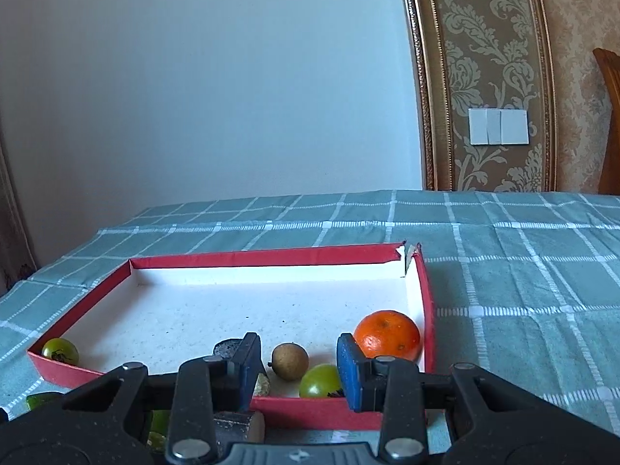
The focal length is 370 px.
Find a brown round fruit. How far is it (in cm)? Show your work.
Location: (290, 364)
Edge pixels: (284, 379), (295, 343)
Size in pixels = sqrt((295 - 284)**2 + (379 - 343)**2) = 38 px
Actual size ~ 2.5 cm
Depth = focal length * actual size / size in pixels = 370 * 2.5 / 38 = 24.3 cm
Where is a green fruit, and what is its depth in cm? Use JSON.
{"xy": [319, 381], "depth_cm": 19.7}
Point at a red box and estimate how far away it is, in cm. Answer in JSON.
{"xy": [162, 311], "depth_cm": 34.3}
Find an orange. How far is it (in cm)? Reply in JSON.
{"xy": [389, 333], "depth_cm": 22.5}
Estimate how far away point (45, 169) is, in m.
0.894
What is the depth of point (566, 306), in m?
0.256
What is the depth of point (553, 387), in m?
0.186
